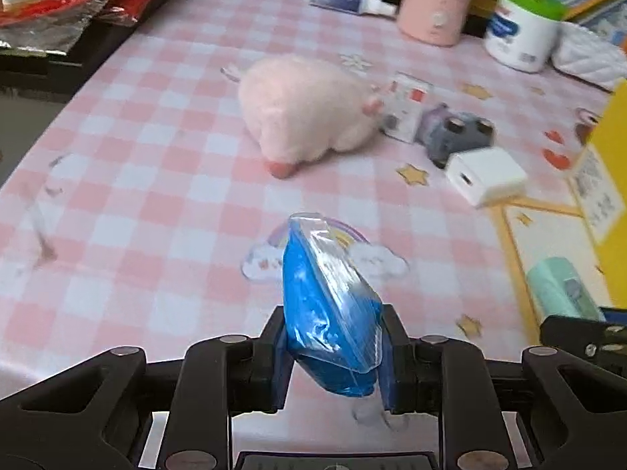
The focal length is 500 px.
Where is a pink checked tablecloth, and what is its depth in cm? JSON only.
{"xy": [151, 177], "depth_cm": 34.0}
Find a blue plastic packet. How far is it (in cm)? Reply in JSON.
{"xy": [327, 305], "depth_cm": 12.5}
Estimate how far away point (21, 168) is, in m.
0.316
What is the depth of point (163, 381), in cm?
9.2
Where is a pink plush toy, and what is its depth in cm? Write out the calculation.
Location: (307, 113)
Edge pixels: (246, 127), (368, 82)
Apparent span = sqrt((368 - 246)^2 + (127 - 82)^2) = 130 px
Real span ≈ 9.8 cm
Distance = focal length * real span / apparent span = 500 * 9.8 / 130 = 37.7 cm
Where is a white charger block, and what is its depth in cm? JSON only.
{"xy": [486, 177], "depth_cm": 38.3}
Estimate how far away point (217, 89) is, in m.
0.440
